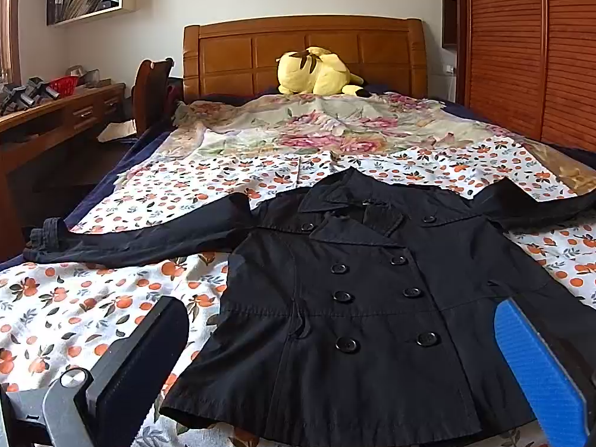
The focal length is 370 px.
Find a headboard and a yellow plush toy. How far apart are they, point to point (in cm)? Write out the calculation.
Headboard: pixel (229, 58), depth ≈ 184.8 cm
Yellow plush toy: pixel (314, 71), depth ≈ 178.5 cm
Difference across the image ≈ 49.6 cm
Depth difference = 184.8 - 178.5 = 6.3 cm
Straight-line distance = sqrt(difference across the image^2 + depth difference^2) = sqrt(49.6^2 + 6.3^2) = 50.0 cm
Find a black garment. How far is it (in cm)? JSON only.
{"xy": [354, 334], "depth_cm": 37.0}
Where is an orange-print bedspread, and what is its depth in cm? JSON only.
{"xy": [219, 146], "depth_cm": 117.7}
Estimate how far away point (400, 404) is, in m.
0.279
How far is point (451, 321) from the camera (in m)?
0.380
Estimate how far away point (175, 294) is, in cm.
45.2
